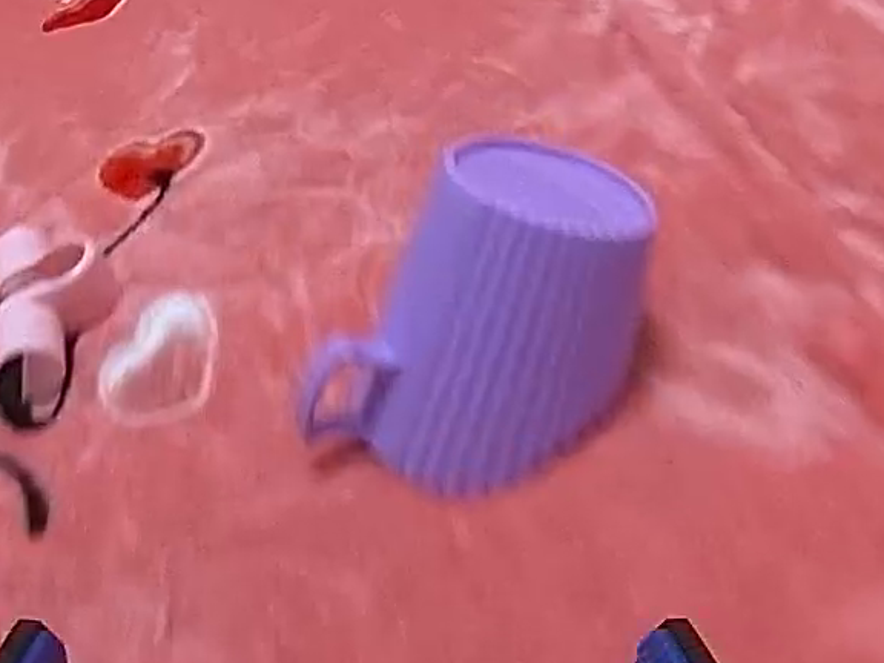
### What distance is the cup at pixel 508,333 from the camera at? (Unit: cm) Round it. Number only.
21

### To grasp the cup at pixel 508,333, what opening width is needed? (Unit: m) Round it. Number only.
0.06

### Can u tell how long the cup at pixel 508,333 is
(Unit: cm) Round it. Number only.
9

